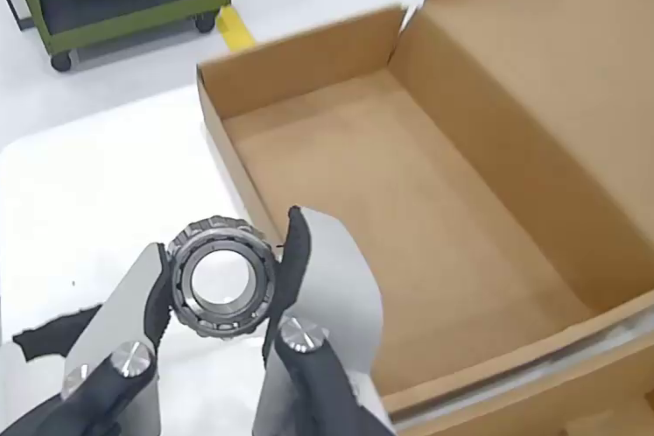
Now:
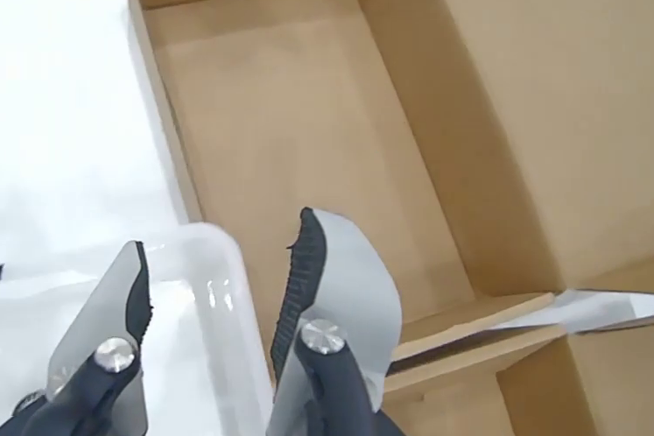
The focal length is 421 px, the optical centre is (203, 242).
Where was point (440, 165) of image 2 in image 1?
[515, 196]
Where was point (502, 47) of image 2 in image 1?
[540, 80]
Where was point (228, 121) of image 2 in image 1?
[301, 192]
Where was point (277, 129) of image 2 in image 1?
[347, 192]
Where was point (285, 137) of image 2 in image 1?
[355, 198]
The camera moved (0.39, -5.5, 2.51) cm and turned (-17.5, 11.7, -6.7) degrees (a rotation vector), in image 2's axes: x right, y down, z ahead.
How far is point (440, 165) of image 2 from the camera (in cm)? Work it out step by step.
In image 1: (515, 196)
Lens distortion: too large to triangulate
Depth by eye ≈ 32.5 cm
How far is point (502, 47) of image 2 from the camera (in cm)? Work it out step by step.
In image 1: (540, 80)
Lens distortion: too large to triangulate
Depth by eye ≈ 28.7 cm
